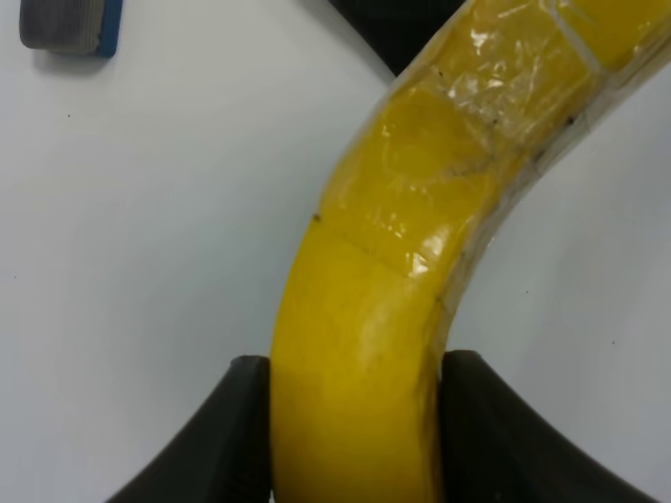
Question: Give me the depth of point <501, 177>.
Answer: 96 mm

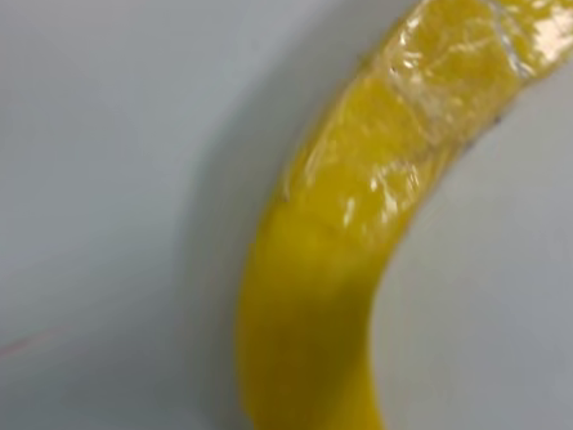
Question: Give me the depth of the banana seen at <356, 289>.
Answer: 175 mm

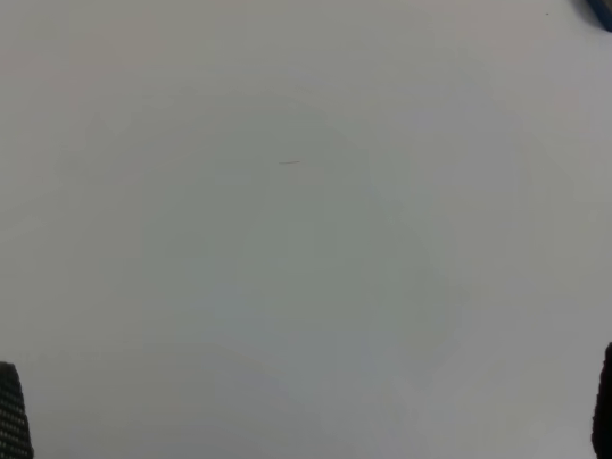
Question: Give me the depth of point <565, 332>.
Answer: 396 mm

